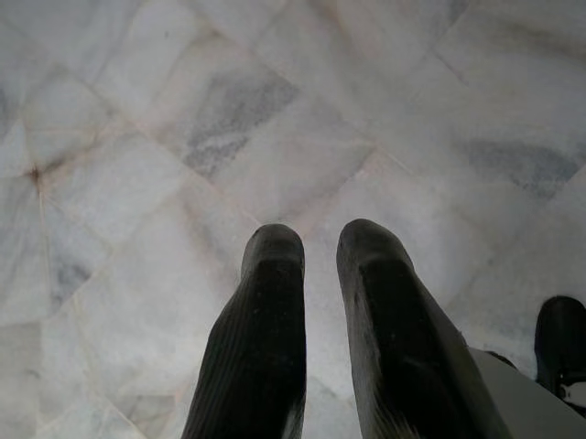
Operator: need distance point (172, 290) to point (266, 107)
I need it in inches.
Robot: About 14.8 inches apart.
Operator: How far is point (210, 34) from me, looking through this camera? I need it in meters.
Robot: Roughly 0.698 meters from the viewpoint.
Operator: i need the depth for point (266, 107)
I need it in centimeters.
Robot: It's roughly 66.6 centimeters from the lens.
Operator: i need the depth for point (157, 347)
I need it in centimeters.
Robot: It's 68.7 centimeters away.
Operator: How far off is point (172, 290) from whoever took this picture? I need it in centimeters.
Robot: 68.5 centimeters.
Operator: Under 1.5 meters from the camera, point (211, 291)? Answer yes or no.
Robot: yes
